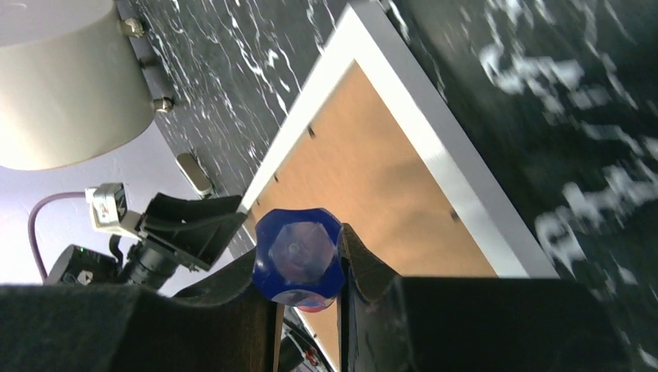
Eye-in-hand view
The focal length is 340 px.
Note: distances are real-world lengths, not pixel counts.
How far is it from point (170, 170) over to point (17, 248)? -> 0.348 metres
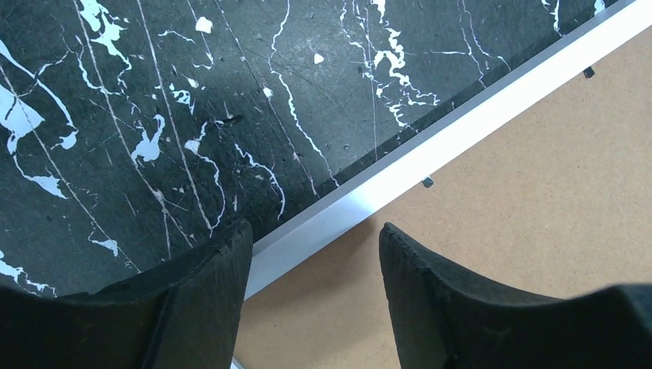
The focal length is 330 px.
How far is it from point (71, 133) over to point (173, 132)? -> 0.039 metres
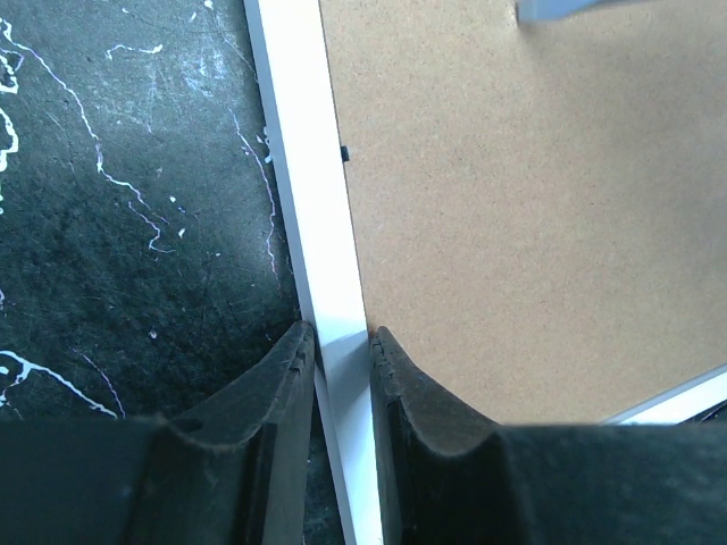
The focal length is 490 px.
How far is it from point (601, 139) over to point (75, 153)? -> 0.166 metres
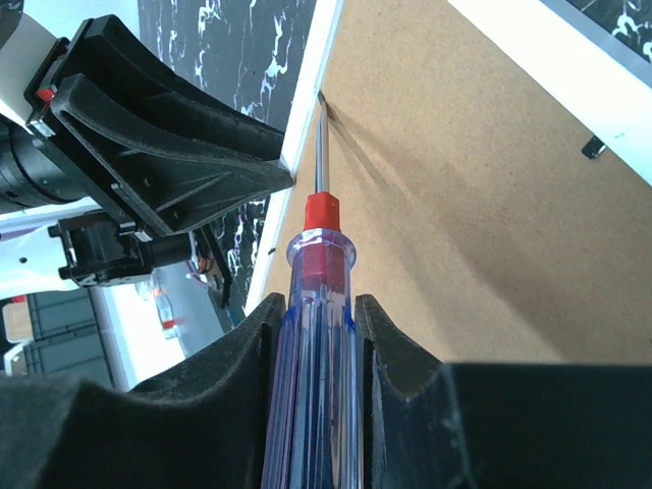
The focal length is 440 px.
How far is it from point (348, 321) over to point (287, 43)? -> 0.195 metres
